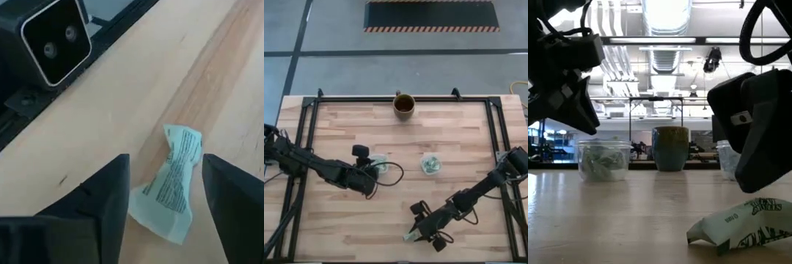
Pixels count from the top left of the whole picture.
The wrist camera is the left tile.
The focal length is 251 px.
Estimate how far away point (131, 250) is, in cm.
10.8
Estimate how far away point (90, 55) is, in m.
0.184
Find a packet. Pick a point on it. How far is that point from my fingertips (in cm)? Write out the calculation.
Where the fingertips would meet: pixel (171, 168), depth ≈ 10.9 cm
Packet: pixel (172, 183), depth ≈ 11.4 cm
Ahead = object depth - fingertip depth = 11.4 - 10.9 = 0.5 cm
Right of the fingertips ≈ 0.1 cm
Down from the fingertips ≈ 0.8 cm
Straight-line distance = √(ahead² + right² + down²) = √(0.5² + 0.1² + 0.8²) = 0.9 cm
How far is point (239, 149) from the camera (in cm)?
13.6
